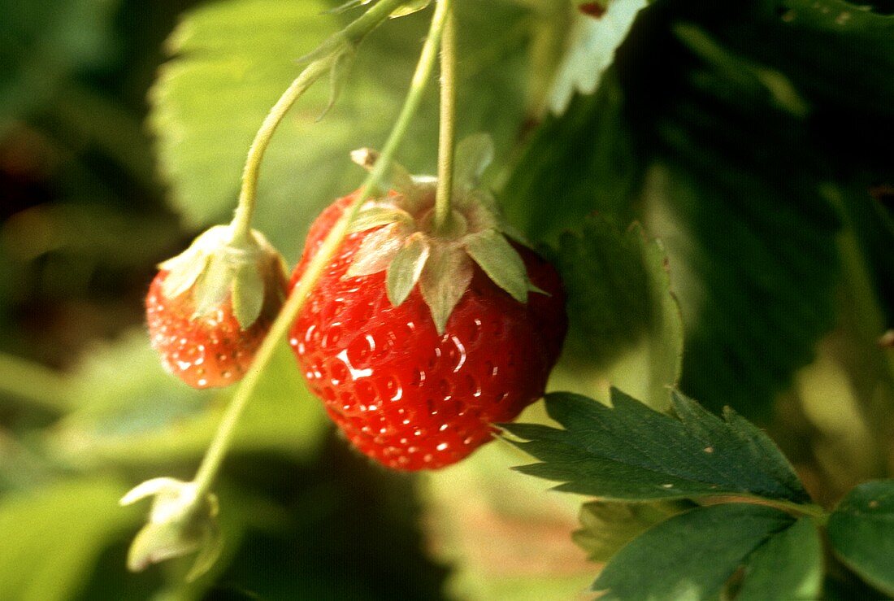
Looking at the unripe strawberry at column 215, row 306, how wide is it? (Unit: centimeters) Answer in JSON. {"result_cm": 1.2}
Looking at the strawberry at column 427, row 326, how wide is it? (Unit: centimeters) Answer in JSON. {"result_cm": 2.6}
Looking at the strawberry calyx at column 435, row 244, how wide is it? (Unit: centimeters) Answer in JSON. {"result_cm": 1.9}
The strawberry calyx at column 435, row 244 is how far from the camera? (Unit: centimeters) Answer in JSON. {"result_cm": 14.4}
